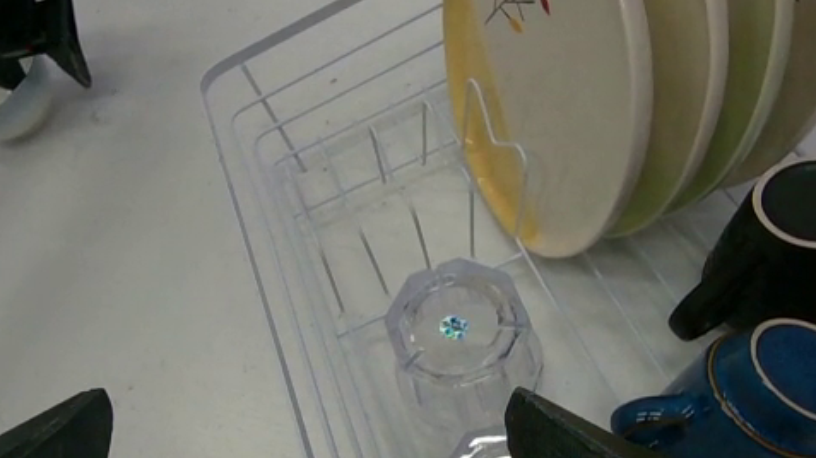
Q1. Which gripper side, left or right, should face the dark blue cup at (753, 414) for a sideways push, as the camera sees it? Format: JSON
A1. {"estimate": "right"}

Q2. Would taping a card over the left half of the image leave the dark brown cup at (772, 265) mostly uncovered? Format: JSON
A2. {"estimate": "yes"}

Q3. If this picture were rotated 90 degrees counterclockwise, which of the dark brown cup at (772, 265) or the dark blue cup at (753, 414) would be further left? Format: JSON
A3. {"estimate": "the dark brown cup"}

